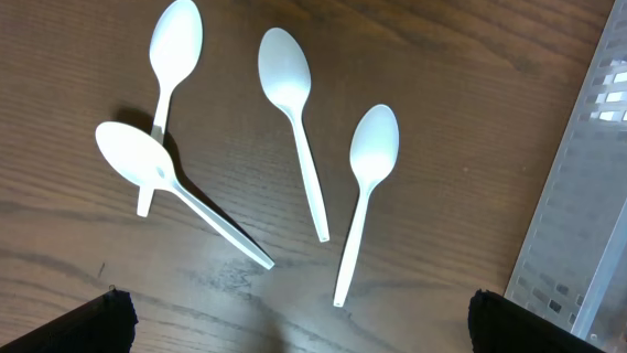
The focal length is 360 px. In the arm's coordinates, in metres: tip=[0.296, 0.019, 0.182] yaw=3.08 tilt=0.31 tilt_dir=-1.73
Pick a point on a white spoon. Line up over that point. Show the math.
White spoon: pixel (284, 72)
Where the gripper would land: (288, 190)
Gap right in the image ≈ -0.005 m
Gap up in the image ≈ 0.090 m
Image right, in the arm's axes = (cos(yaw), sin(yaw)) = (cos(3.08), sin(3.08)) = (-0.998, 0.062)
Image up, in the arm's axes = (-sin(yaw), cos(yaw)) = (-0.062, -0.998)
Move = gap right · image right + gap up · image up = -0.005 · (-0.998, 0.062) + 0.090 · (-0.062, -0.998) = (-0.001, -0.090) m
Goal = tip + move = (0.296, 0.019) + (-0.001, -0.090) = (0.295, -0.071) m
Length of the move = √((-0.001)² + (-0.090)²) = 0.090 m
Lined up before moving (within 0.02 m)? 0.090 ≥ 0.02, so no
